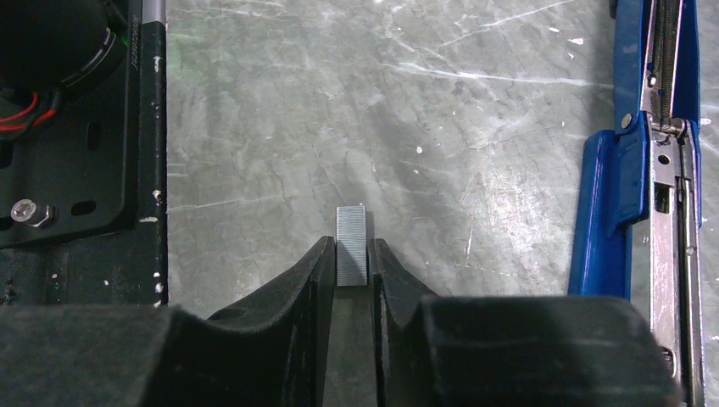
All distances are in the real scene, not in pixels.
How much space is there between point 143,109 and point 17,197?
0.064 meters

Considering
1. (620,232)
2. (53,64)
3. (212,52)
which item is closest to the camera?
(620,232)

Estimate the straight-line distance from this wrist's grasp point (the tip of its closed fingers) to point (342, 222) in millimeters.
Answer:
11

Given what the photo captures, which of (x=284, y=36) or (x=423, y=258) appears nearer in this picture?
(x=423, y=258)

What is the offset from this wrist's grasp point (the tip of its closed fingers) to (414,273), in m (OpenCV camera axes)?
(0.025, 0.011, 0.001)

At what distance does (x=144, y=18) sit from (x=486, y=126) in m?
0.194

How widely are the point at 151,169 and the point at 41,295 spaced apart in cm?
6.8

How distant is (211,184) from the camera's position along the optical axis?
0.551 ft

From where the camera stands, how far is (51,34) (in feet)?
0.493

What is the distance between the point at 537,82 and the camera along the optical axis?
0.177 m

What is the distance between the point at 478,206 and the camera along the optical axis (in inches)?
6.24

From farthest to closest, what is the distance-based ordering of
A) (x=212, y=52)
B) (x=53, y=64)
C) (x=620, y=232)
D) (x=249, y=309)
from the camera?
(x=212, y=52) → (x=53, y=64) → (x=620, y=232) → (x=249, y=309)

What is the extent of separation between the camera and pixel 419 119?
0.570 feet

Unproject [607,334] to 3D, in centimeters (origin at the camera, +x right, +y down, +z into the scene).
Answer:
(2.1, 1.2, 3.2)

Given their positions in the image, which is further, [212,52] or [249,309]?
[212,52]

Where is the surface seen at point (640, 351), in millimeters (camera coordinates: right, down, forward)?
(24, 13, 31)

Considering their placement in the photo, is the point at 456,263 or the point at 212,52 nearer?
the point at 456,263

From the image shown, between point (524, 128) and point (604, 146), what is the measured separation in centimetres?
3.3

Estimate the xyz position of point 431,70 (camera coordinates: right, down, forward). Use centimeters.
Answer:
(3.3, -6.5, 18.3)

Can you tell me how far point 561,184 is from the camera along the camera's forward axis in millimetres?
160

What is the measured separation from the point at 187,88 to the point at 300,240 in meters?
0.102

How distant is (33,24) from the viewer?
14.4 centimetres

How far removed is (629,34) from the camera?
162mm

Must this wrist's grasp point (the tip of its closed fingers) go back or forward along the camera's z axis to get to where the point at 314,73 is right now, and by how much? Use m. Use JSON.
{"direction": "forward", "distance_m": 0.036}

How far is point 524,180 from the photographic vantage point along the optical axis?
0.161 meters

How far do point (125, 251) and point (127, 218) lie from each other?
0.047 ft

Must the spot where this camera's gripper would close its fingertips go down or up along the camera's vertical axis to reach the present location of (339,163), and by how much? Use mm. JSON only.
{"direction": "up", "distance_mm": 36}
